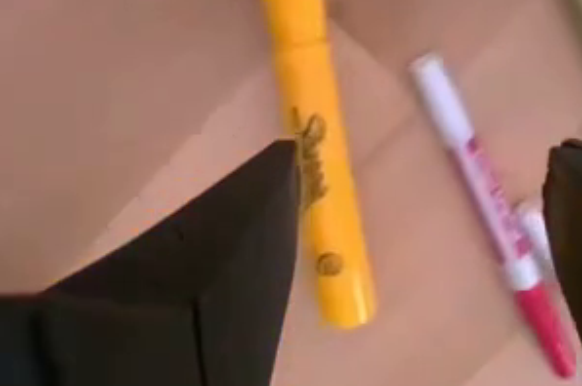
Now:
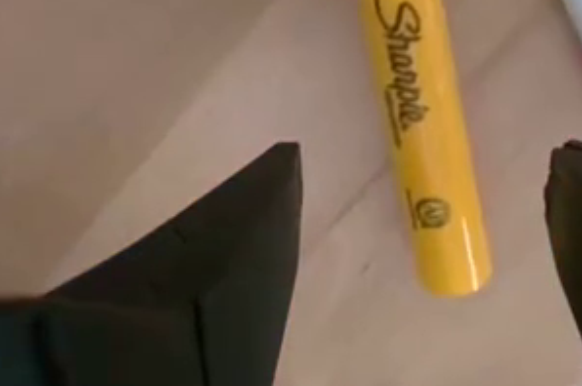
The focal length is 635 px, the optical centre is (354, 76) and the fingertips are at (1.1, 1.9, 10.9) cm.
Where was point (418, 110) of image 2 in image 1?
[322, 188]
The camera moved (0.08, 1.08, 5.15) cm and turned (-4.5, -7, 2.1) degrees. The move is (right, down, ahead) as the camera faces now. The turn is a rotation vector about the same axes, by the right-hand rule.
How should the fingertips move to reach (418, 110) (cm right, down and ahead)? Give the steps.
In image 1: (322, 188)
Lens distortion: small
Corrected for the turn = (322, 188) rotated by (4.5, 7, -2.1) degrees = (403, 137)
Disparity in y = 137 − 110 = 27 px
Pixels from centre = 137 − 76 = 61 px
Depth = (focal length × move down − pixels from centre × move ahead) / disparity = (635 × 1.08 − 61 × 5.15) / 27 = (685.8 − 314.15) / 27 = 371.65 / 27 = 13.8 cm
Right of the camera = (x − centre x) × depth / focal length = (418 − 354) × 13.8 / 635 = 1.4 cm
Down from the camera = (y − centre y) × depth / focal length = (110 − 76) × 13.8 / 635 = 0.7 cm
From the fingertips = (right, down, depth) − fingertips = (1.4, 0.7, 13.8) − (1.1, 1.9, 10.9) = (0.3, -1.2, 2.9) cm
Would the fingertips close on that exact spot? no
